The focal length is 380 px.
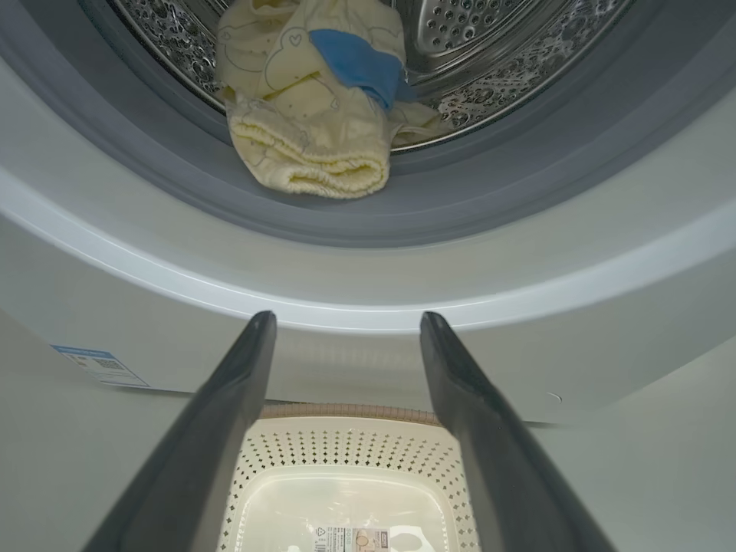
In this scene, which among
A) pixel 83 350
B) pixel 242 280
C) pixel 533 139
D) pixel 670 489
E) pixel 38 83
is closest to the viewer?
pixel 38 83

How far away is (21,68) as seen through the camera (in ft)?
0.47

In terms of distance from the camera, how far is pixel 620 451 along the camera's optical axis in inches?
18.66

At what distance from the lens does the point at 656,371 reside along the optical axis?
33.1 cm

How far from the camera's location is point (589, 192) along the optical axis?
0.20 m

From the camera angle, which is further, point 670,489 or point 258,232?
point 670,489

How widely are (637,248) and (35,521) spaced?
1.928 feet

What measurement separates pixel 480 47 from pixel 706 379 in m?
0.55

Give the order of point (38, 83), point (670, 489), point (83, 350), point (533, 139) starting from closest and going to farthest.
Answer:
point (38, 83), point (533, 139), point (83, 350), point (670, 489)

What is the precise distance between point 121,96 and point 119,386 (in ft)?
1.30

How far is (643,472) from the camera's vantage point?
1.518ft

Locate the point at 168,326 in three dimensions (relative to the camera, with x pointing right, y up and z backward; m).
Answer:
(-0.161, -0.041, -0.294)

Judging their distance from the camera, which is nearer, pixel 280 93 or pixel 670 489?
pixel 280 93

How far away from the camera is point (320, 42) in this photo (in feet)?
0.85

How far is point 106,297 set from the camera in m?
0.26

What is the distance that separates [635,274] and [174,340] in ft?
1.11

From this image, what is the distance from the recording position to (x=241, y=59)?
285 millimetres

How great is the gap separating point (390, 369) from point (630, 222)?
214 millimetres

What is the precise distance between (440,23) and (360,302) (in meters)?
0.37

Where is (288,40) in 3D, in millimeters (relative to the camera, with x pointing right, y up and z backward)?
(-59, 175, -270)

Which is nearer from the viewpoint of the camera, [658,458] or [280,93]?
[280,93]

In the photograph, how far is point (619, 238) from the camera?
0.721 feet

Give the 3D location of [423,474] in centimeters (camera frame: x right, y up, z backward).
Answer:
(5.9, -21.6, -41.7)
